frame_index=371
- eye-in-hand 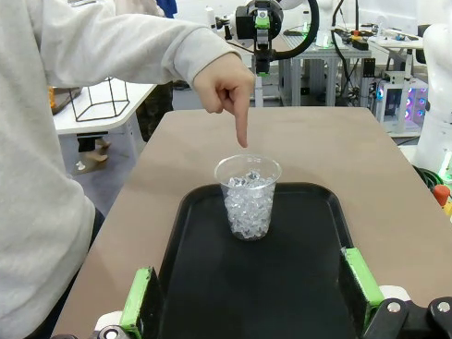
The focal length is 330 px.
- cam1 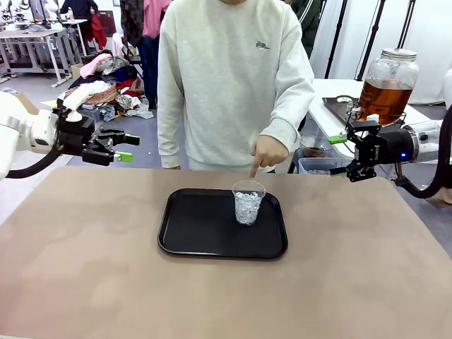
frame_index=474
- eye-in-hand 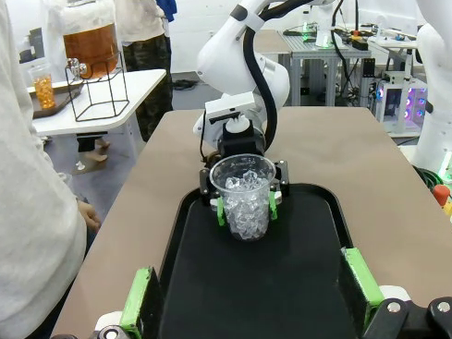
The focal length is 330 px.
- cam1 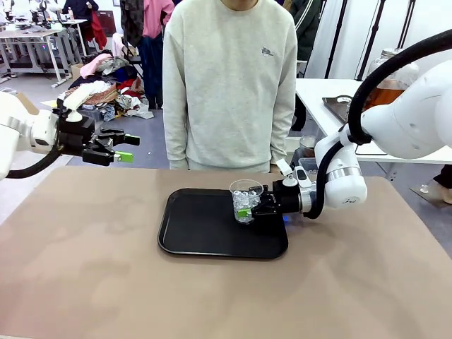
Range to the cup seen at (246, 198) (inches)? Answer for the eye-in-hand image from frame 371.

17 inches.

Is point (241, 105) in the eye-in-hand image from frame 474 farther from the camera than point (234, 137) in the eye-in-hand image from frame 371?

No.

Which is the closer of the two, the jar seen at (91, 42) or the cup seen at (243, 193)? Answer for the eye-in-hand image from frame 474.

The cup.

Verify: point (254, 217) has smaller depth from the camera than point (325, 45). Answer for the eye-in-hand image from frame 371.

Yes.

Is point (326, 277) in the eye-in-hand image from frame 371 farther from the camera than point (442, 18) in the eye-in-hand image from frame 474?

No.

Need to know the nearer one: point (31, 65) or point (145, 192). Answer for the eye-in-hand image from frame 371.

Point (31, 65).

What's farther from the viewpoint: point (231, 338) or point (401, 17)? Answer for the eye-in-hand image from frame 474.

Point (401, 17).

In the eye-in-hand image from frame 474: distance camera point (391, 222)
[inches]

20 inches.

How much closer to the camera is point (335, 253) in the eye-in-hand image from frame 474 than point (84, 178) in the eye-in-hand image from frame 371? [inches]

75 inches.

